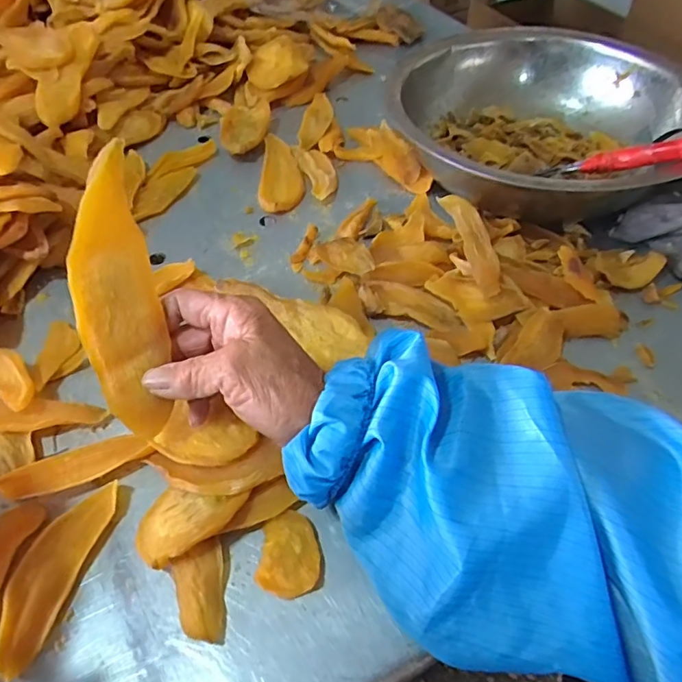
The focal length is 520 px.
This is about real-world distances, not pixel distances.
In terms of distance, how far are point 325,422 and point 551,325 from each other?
0.210m

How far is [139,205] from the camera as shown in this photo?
1.612 ft

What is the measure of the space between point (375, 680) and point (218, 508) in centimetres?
12.0

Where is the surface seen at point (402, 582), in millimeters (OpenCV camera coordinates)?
(30, 119, 255)

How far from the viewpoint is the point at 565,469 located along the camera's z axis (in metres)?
0.239

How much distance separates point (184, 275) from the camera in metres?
0.427

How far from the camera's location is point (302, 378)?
26.2 cm

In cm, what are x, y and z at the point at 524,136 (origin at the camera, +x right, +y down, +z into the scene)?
(18.5, -20.6, 52.6)

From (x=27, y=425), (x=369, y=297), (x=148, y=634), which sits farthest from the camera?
(x=369, y=297)

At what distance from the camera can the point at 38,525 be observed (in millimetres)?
308

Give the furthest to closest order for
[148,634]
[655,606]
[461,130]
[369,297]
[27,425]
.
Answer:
1. [461,130]
2. [369,297]
3. [27,425]
4. [148,634]
5. [655,606]

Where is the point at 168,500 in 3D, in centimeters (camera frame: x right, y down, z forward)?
(-10.1, 9.4, 30.5)

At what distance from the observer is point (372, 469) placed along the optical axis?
24.9 centimetres

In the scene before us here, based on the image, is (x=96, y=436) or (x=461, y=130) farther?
(x=461, y=130)

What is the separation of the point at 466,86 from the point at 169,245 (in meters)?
0.353

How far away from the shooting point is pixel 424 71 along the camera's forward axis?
0.528m

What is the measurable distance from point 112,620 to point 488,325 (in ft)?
0.993

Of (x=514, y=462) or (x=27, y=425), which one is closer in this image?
(x=514, y=462)

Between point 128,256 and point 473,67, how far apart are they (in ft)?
1.452

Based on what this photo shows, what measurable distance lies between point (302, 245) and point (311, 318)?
10.2 centimetres

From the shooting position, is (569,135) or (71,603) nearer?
(71,603)

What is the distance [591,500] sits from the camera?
240 millimetres

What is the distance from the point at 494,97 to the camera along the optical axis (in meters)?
0.555
